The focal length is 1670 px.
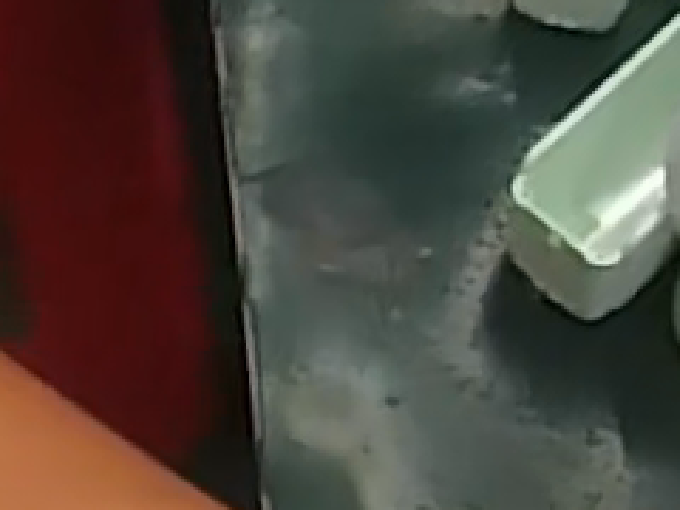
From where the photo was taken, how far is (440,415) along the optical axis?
31.7 centimetres

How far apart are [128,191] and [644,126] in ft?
1.623

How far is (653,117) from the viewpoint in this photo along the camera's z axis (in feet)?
1.079

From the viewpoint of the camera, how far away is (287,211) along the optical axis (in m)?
0.340

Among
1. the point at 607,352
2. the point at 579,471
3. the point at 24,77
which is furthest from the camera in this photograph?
the point at 24,77

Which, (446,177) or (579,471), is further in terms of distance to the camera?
(446,177)

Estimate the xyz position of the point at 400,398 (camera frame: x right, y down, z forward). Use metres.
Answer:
(0.012, 0.027, 0.320)

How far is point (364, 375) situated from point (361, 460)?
0.058ft

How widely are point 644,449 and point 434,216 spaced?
66mm

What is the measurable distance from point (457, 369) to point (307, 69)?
0.081m

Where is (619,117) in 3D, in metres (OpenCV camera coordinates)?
(0.054, -0.026, 0.321)

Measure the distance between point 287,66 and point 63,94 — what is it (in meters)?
0.432

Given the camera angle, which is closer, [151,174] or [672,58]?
[672,58]

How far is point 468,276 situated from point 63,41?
18.63 inches

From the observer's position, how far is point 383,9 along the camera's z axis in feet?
1.219

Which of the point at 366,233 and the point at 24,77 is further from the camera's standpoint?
the point at 24,77

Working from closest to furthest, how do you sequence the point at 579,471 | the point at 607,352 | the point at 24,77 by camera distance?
the point at 579,471
the point at 607,352
the point at 24,77

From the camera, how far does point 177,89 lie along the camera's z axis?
30.80 inches

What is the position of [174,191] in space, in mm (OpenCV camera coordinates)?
(-79, -31, 798)

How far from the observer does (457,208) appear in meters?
0.340

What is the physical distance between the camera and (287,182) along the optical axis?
0.343 meters

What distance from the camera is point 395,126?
1.170ft

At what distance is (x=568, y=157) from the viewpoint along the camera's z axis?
318 mm
